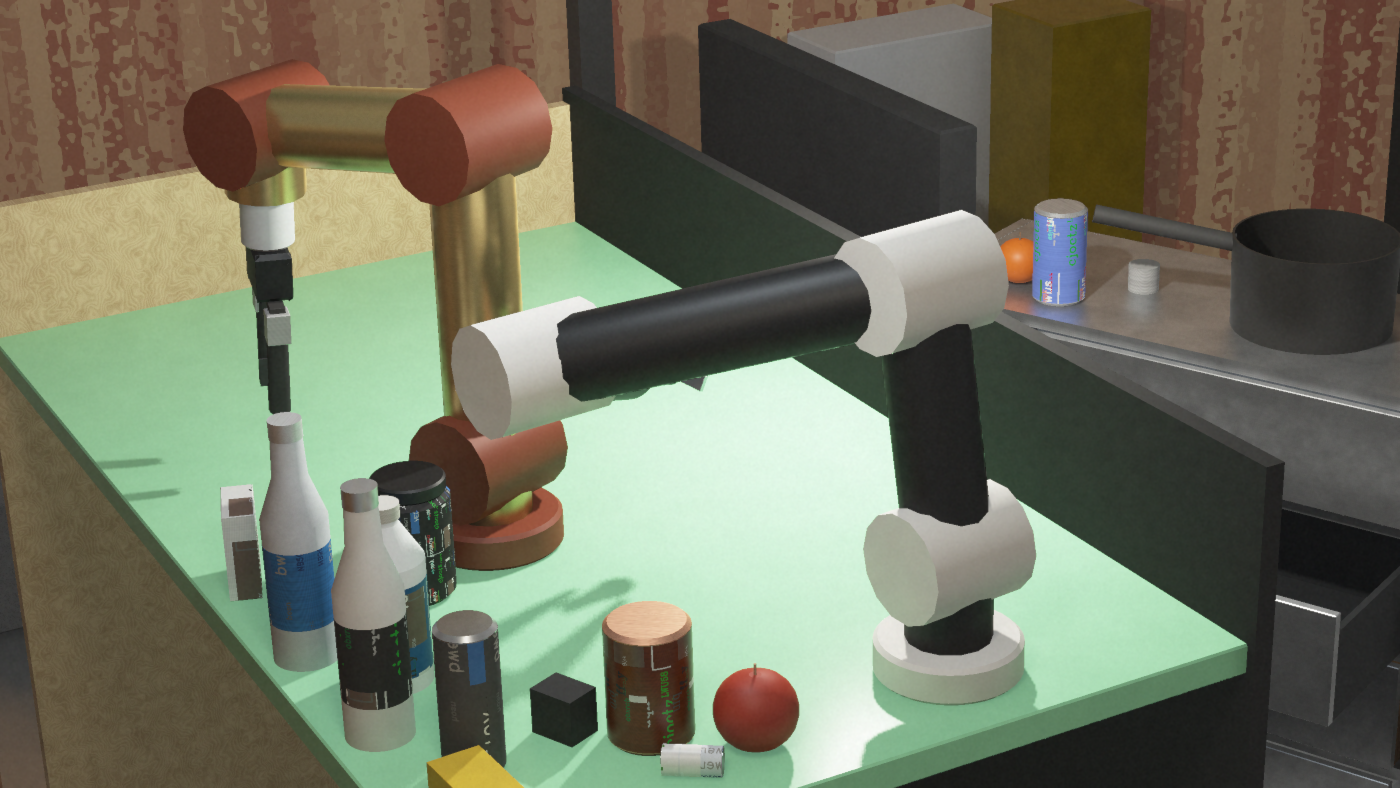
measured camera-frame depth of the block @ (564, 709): 2.15m
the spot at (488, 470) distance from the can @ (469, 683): 0.38m
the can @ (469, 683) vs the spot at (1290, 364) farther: the spot at (1290, 364)
